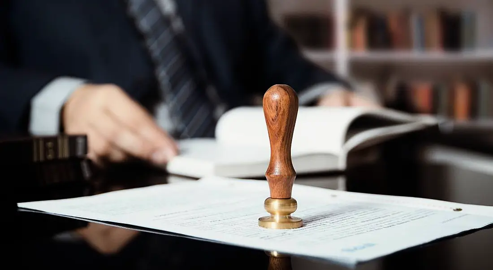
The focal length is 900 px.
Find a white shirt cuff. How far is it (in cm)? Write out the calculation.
Position in the image: (51, 106)
Edge pixels: (33, 134), (68, 77)
Apparent size = sqrt((68 - 33)^2 + (134 - 77)^2) = 67 px
True size: about 9.6 cm
Depth = focal length * true size / apparent size = 900 * 9.6 / 67 = 129.0 cm
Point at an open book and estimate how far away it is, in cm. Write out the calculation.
Position in the image: (307, 142)
Edge pixels: (167, 163), (434, 120)
Apparent size = sqrt((434 - 167)^2 + (163 - 120)^2) = 270 px
True size: about 35.6 cm
Depth = focal length * true size / apparent size = 900 * 35.6 / 270 = 118.7 cm
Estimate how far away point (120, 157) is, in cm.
121.6
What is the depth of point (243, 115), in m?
1.306
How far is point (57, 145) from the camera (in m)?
1.039
